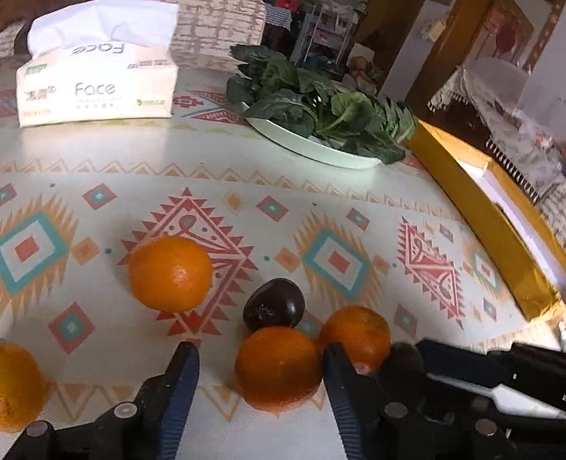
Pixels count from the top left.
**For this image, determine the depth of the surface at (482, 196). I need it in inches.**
11.8

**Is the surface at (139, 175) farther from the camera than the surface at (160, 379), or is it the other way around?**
surface at (139, 175)

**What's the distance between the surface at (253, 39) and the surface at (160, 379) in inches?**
31.3

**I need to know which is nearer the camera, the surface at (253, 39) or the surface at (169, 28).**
surface at (169, 28)

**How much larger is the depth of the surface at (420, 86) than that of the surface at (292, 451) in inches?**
87.6

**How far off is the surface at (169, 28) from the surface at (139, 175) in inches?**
5.7

